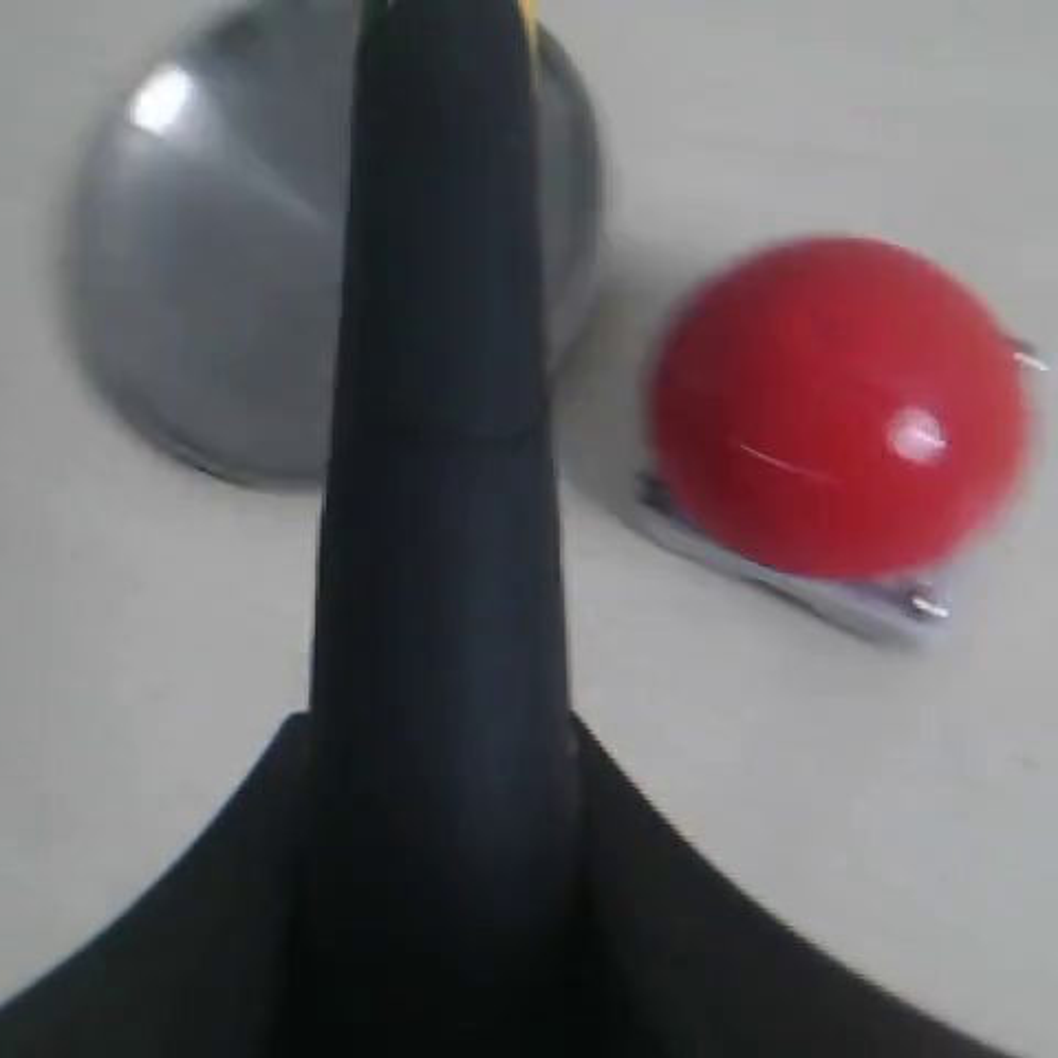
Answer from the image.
**Question:** Determine the physical width of the red button. Give it in inches.
**Answer:** 3.6 inches

**Question:** Compute the depth of the black handle in camera coordinates. Give it in inches.
**Answer:** 3.6 inches

**Question:** Which one is closer up, the plate or the red button?
**Answer:** the red button

